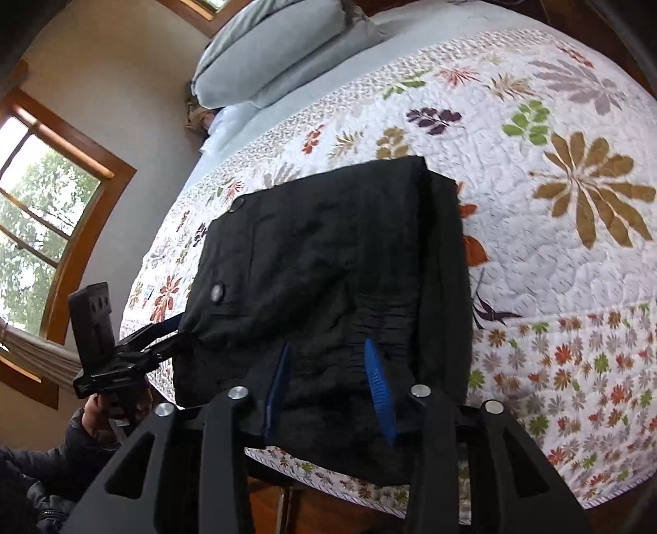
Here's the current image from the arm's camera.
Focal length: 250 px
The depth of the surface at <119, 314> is 1270 millimetres.
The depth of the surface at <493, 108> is 212 millimetres.
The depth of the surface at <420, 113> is 292 millimetres.
